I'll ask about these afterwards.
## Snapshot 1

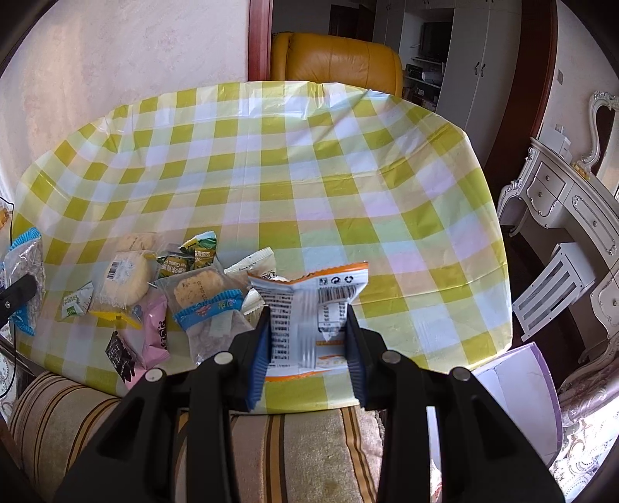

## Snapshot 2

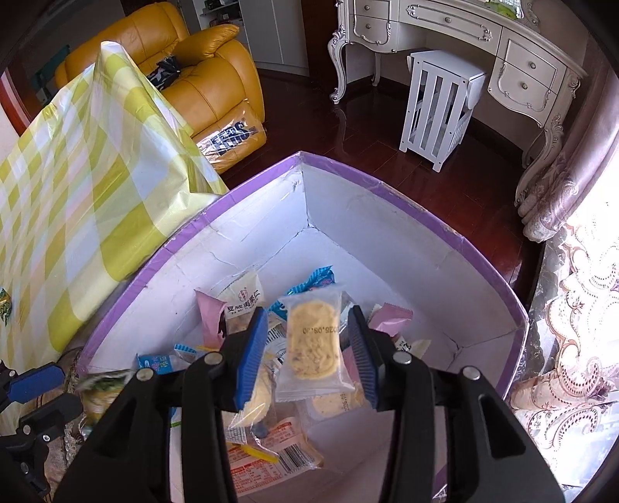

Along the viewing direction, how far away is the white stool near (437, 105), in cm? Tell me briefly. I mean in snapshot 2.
Close to 68 cm.
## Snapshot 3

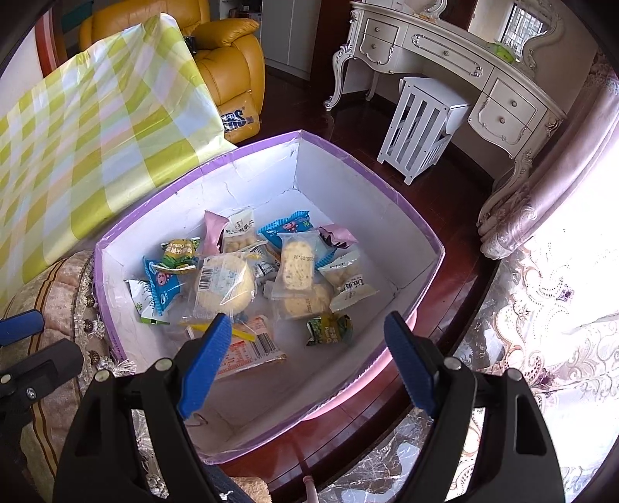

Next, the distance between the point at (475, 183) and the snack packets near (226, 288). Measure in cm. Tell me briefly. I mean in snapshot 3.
Close to 164 cm.
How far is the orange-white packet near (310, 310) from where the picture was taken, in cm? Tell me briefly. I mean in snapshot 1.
Estimated at 11 cm.
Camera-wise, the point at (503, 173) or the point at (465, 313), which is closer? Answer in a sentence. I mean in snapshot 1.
The point at (465, 313) is closest.
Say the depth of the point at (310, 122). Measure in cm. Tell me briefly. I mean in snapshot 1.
Estimated at 51 cm.
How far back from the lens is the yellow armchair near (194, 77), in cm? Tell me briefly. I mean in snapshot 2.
Depth: 68 cm.
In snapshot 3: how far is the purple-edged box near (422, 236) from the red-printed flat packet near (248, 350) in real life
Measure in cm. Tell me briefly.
Looks like 22 cm.
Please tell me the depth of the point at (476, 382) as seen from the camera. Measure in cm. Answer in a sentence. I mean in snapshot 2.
The point at (476, 382) sits about 6 cm away.
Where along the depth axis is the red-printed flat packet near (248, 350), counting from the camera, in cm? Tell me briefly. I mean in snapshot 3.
Somewhere near 22 cm.
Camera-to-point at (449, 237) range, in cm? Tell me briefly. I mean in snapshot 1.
Roughly 32 cm from the viewpoint.
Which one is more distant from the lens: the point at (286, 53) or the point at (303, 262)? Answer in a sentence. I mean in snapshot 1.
The point at (286, 53) is farther.
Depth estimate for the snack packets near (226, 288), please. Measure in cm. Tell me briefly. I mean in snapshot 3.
Roughly 23 cm from the viewpoint.
